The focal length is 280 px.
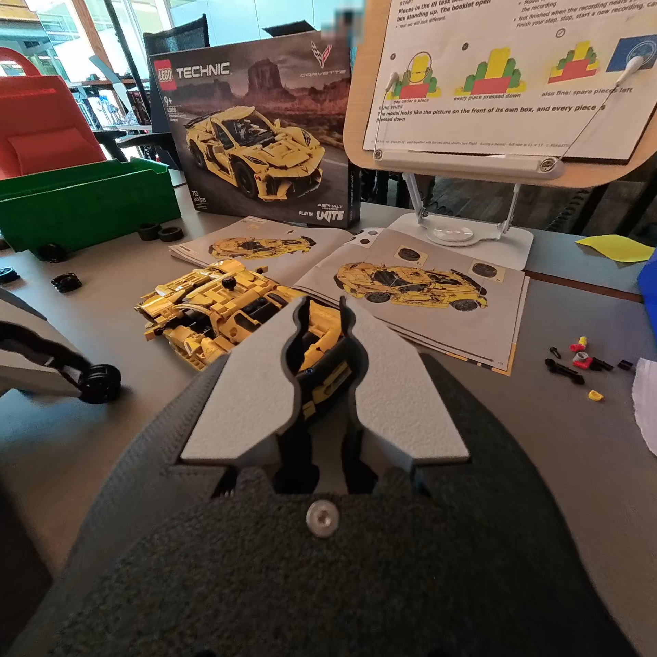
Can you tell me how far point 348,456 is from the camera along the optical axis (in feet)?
0.676

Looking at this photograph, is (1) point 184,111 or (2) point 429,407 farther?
(1) point 184,111

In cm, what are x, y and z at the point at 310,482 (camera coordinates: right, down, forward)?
(-1.3, 10.9, 19.5)

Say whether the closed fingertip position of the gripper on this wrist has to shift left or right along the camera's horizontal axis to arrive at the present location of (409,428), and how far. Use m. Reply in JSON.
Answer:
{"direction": "right", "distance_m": 0.021}

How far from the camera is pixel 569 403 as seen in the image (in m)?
0.228

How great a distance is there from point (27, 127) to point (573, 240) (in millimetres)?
1351

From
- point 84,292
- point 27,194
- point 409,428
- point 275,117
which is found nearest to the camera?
point 409,428

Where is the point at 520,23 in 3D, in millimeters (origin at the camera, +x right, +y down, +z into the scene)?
(193, -305, 276)

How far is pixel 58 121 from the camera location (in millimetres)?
828

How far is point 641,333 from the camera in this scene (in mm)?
282

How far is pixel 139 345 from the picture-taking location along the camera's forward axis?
1.028ft

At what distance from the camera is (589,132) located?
10.40 inches

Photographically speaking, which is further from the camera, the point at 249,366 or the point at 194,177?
the point at 194,177

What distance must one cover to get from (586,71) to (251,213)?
52.1 cm

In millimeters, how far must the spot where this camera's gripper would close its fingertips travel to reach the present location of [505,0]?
385

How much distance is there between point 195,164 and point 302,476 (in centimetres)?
63.5

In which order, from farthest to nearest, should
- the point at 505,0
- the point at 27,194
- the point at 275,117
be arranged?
the point at 27,194, the point at 275,117, the point at 505,0

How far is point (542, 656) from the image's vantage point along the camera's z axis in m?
0.036

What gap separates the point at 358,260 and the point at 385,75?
234 mm

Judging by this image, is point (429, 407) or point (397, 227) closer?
point (429, 407)

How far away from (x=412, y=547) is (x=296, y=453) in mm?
179

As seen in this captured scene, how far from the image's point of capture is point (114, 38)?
4219mm

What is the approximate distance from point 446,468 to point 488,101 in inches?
15.68

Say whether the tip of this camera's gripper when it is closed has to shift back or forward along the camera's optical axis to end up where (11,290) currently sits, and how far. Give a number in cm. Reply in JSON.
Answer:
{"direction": "forward", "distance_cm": 26.9}

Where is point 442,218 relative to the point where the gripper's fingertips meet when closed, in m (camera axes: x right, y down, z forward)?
(0.215, -0.192, 0.366)

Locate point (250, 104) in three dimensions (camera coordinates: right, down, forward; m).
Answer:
(-0.130, -0.374, 0.460)

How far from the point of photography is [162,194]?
57.6 cm
